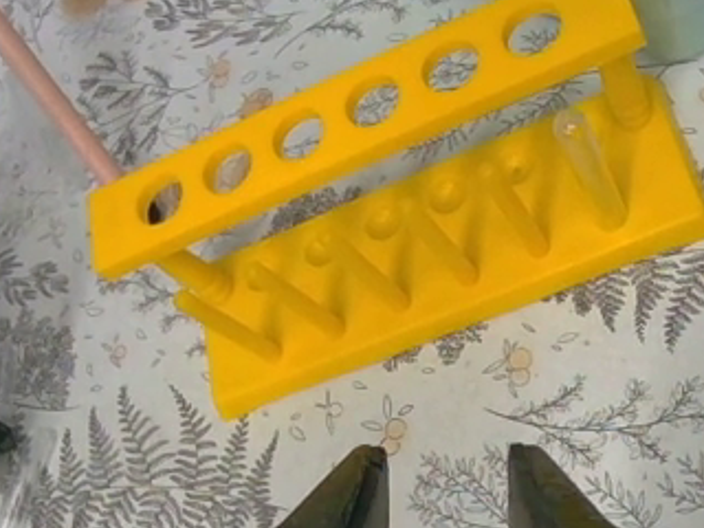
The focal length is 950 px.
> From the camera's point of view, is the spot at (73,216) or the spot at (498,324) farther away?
spot at (73,216)
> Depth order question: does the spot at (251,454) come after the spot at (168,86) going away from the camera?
no
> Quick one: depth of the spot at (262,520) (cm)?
41.4
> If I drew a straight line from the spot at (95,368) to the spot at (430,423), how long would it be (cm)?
18.9
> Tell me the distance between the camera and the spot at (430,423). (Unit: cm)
39.6
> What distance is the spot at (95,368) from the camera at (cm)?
49.3
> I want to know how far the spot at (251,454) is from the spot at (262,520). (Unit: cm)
3.1
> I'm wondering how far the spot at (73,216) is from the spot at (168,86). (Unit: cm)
8.9
